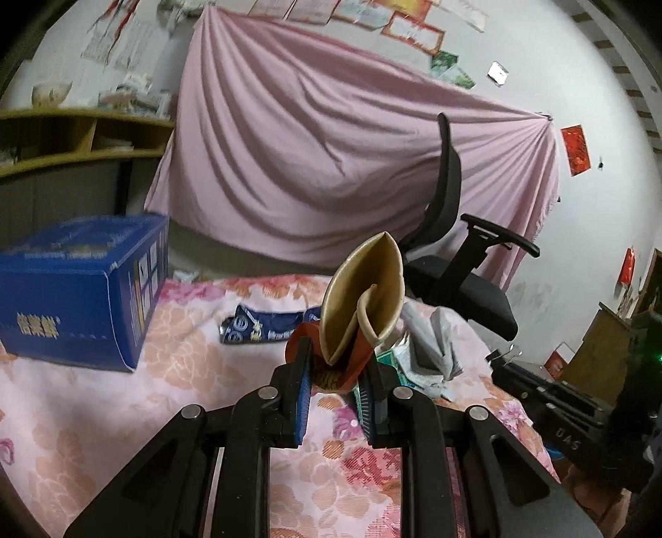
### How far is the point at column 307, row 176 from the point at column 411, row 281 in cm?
57.9

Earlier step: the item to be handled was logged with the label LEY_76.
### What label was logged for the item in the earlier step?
LEY_76

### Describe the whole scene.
A black two-jaw gripper holds a tan and rust-brown folded item above a surface covered with a floral cloth. A blue box sits on the left, with a patterned navy item and a grey cloth lying nearby. Behind them are a black office chair, a hanging pink sheet and a pale wall with papers stuck to it.

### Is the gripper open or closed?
Closed on an item

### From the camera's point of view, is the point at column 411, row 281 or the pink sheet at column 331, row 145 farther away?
pink sheet at column 331, row 145

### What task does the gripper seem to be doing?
Picking up or moving a cloth-like item

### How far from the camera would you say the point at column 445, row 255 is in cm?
113.4

